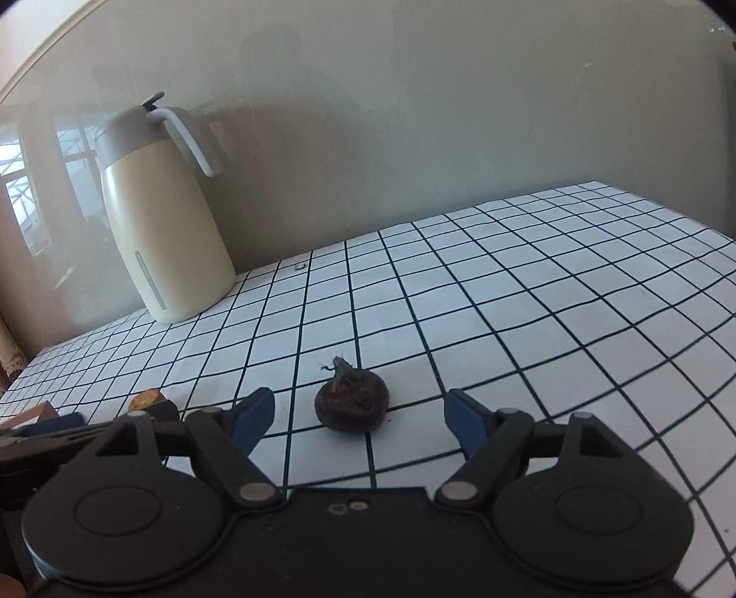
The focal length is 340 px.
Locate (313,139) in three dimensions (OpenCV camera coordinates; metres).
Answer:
(-0.061, -0.222, 0.401)

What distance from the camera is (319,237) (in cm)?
46.3

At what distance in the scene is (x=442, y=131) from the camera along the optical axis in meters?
0.40

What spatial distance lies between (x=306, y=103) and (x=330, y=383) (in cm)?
36.7

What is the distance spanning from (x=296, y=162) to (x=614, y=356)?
0.41m

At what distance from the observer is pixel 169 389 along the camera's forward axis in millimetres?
259

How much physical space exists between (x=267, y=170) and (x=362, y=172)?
0.416ft

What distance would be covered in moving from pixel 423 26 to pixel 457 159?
0.653ft

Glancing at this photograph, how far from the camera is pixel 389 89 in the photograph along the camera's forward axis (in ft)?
1.23

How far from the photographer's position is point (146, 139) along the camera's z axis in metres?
0.29

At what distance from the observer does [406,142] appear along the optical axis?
1.343ft

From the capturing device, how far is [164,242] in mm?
331

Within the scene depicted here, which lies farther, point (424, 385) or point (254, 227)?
point (254, 227)

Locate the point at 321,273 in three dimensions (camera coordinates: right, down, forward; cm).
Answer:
(-4.3, -4.3, 37.6)

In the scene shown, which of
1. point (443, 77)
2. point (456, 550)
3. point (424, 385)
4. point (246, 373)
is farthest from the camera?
point (443, 77)

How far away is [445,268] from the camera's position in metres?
0.31

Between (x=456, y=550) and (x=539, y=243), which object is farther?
(x=539, y=243)

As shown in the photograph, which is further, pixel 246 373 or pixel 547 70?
pixel 547 70

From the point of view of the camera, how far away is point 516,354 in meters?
0.19

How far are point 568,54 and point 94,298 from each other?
2.898 feet

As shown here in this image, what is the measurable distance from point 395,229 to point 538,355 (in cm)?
29.0

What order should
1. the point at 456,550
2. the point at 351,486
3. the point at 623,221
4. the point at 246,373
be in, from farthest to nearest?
the point at 623,221, the point at 246,373, the point at 351,486, the point at 456,550

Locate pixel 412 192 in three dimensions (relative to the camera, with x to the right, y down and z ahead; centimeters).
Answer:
(7.0, -16.1, 44.2)
